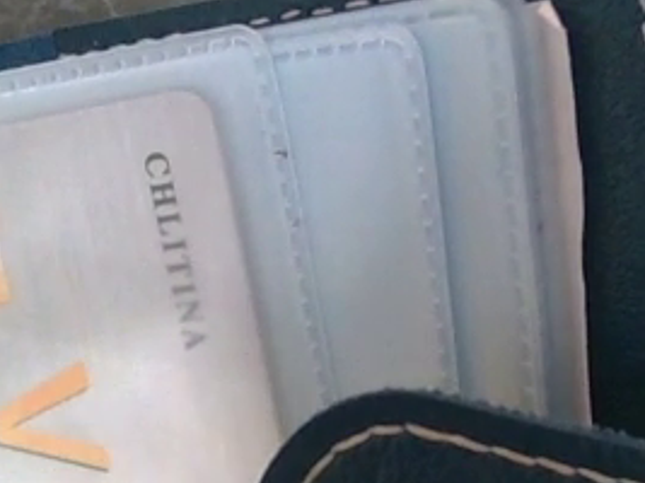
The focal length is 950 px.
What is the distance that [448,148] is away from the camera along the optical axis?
0.245 ft

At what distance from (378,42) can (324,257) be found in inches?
0.70

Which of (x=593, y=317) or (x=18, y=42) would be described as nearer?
(x=593, y=317)

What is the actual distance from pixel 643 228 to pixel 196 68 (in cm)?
3.9

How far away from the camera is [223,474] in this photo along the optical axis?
0.09 meters

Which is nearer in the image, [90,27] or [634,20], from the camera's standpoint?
[634,20]

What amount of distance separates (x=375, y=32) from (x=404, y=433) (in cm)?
3.2

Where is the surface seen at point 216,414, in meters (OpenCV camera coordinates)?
(-0.010, 0.016, 0.085)

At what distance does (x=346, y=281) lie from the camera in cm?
7.9

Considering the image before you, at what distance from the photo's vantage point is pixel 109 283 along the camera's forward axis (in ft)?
0.28

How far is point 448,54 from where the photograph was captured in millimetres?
74

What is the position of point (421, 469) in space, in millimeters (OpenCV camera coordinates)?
(6, 15, 61)

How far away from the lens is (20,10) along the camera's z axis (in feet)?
0.33

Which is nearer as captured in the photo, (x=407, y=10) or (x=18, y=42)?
(x=407, y=10)

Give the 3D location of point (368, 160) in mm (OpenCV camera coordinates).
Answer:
(4, -6, 77)

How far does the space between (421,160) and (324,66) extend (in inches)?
0.43

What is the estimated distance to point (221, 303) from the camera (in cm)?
8.3

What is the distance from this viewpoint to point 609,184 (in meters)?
0.07

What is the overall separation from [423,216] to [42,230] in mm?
36

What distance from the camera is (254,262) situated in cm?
8.2

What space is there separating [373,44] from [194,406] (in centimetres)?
3.6
